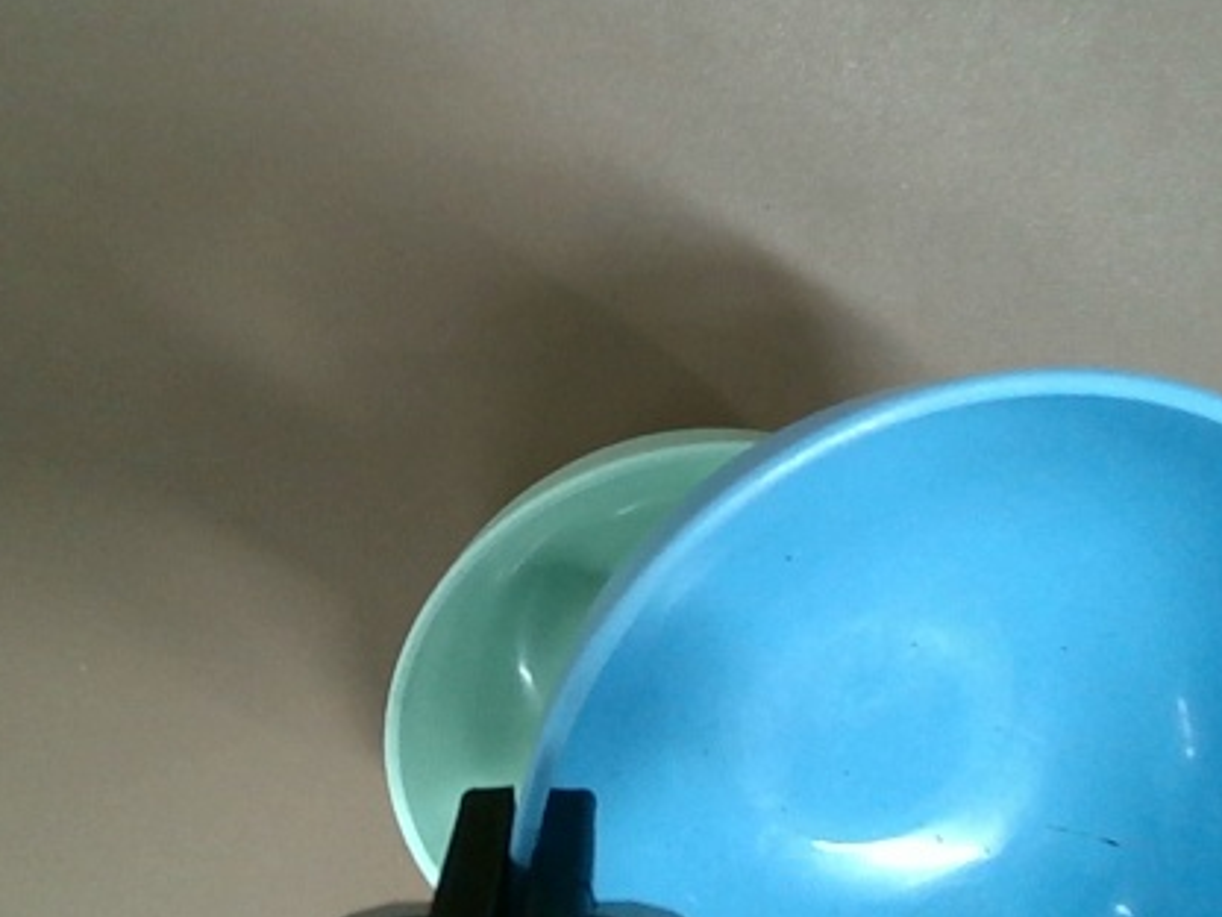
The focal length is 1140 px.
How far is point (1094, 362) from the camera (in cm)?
27.2
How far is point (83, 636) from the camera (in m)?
0.28
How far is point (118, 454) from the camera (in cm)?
26.3
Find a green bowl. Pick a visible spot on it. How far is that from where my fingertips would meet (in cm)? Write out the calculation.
Where the fingertips would meet: pixel (528, 854), depth ≈ 16.4 cm
Green bowl: pixel (530, 645), depth ≈ 25.8 cm
Forward = object depth - fingertip depth = 25.8 - 16.4 = 9.4 cm
Right of the fingertips ≈ -0.5 cm
Down from the fingertips ≈ -1.2 cm
Straight-line distance = √(forward² + right² + down²) = √(9.4² + (-0.5)² + (-1.2)²) = 9.5 cm
